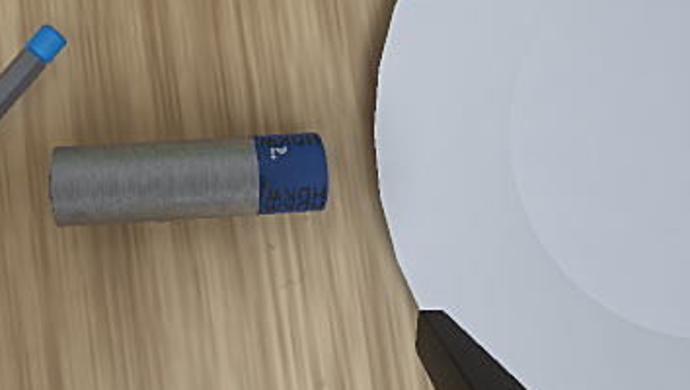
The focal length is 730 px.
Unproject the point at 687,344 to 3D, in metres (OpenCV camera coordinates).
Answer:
(0.090, 0.039, 0.233)

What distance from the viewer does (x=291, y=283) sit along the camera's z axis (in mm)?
208

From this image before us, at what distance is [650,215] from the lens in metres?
0.230

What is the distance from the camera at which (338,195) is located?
0.211m

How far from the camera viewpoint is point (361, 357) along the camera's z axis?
8.43 inches

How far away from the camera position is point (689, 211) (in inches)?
9.19

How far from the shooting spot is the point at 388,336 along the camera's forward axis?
0.709ft

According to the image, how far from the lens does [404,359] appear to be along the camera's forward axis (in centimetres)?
21.7

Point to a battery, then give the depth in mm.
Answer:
(188, 178), 179 mm

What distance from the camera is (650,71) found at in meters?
0.229
